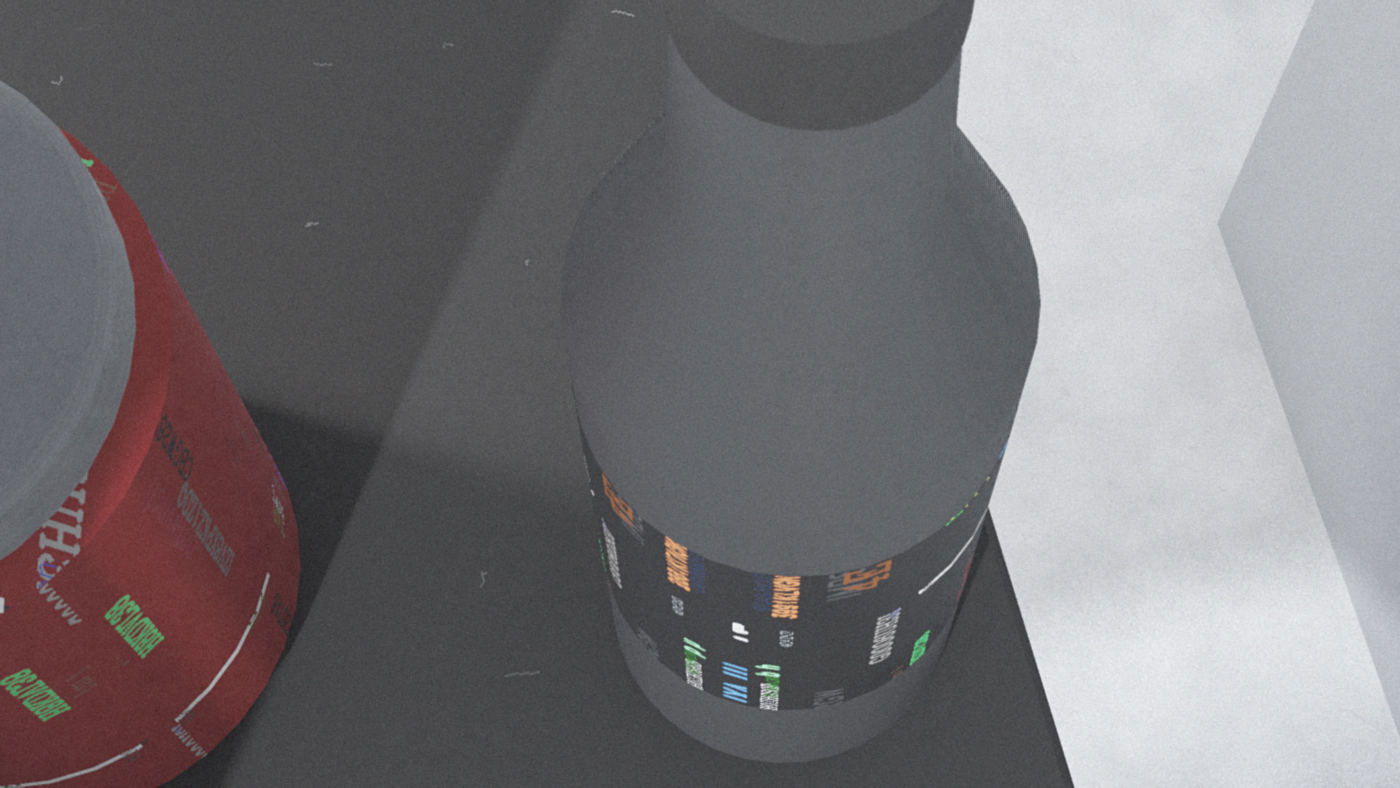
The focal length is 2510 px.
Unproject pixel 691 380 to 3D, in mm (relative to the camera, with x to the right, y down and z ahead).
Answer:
(-1, -2, 288)

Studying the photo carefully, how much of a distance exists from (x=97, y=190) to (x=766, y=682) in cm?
12.4

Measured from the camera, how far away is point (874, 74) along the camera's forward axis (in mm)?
227

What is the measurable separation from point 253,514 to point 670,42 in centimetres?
17.3

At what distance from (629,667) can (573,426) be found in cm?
4.7

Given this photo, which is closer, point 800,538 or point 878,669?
point 800,538

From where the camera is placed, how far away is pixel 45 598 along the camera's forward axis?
0.332 meters

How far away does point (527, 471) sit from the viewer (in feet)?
1.480

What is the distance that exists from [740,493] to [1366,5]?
834 millimetres

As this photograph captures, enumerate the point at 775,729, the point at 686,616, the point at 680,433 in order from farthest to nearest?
1. the point at 775,729
2. the point at 686,616
3. the point at 680,433

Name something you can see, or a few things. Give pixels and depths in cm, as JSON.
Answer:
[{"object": "bottle", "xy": [796, 367], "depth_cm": 28.0}]

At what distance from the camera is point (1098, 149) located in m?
1.372

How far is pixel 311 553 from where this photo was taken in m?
0.446

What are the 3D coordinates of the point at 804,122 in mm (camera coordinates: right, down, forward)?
(10, -25, 235)

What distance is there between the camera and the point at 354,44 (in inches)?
18.96

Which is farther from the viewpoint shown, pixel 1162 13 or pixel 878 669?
pixel 1162 13

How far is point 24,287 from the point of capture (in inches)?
12.65

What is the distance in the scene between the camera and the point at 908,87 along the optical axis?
0.765 ft
